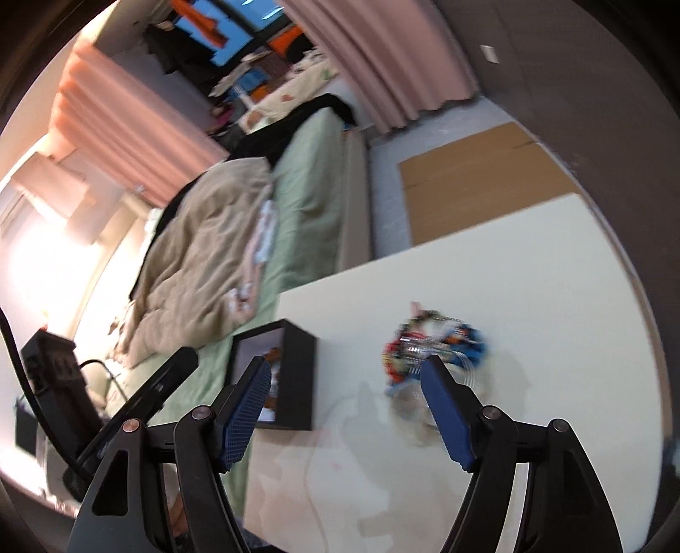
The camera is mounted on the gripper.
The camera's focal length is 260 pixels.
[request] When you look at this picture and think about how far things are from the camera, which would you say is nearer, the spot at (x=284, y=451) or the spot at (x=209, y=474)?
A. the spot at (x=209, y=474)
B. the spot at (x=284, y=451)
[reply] A
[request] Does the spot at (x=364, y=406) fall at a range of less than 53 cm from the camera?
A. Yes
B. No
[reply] A
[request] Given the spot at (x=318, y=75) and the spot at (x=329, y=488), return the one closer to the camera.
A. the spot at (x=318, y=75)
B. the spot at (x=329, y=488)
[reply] B
